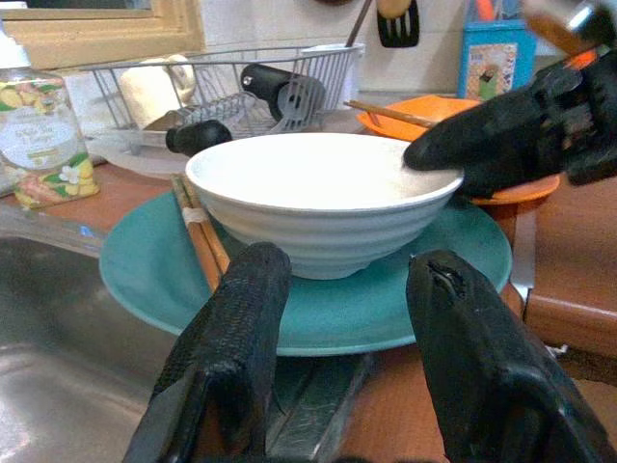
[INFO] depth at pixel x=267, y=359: 73 mm.
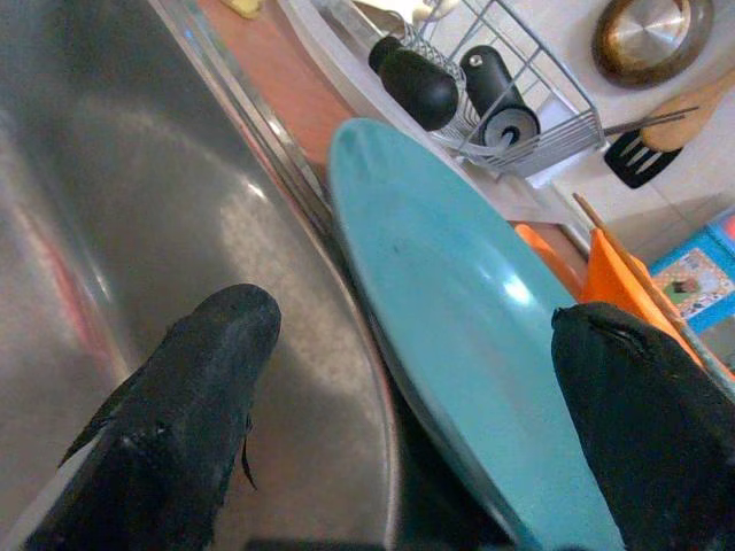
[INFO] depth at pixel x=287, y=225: 195 mm.
